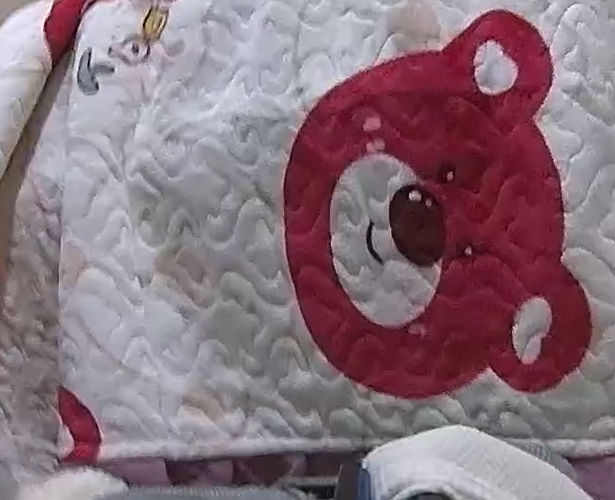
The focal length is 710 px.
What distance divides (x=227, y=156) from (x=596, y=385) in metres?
0.30

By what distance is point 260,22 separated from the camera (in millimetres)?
531

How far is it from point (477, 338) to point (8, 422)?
0.44m

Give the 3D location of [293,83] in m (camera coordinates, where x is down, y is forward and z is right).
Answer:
(-0.120, 0.507, -0.012)

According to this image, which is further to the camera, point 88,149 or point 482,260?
point 88,149

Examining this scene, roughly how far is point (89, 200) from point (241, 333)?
0.15 metres

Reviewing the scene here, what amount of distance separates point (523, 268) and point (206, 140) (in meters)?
0.25

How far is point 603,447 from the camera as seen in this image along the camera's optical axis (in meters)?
0.39

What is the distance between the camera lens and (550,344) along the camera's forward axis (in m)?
0.41

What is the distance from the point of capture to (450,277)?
0.45 meters

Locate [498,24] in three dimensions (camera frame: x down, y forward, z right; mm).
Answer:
(-151, 445, 122)

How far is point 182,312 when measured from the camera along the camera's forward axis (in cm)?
53.8

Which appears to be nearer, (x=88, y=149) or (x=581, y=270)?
(x=581, y=270)

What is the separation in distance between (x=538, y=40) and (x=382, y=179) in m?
0.14

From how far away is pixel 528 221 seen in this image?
1.389 feet

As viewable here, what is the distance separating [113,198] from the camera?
1.777ft

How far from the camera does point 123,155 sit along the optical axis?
1.833 ft

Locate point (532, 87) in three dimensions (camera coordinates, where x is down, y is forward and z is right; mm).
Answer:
(-105, 428, 139)

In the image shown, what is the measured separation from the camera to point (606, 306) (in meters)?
0.40

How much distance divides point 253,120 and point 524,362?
25.4 centimetres
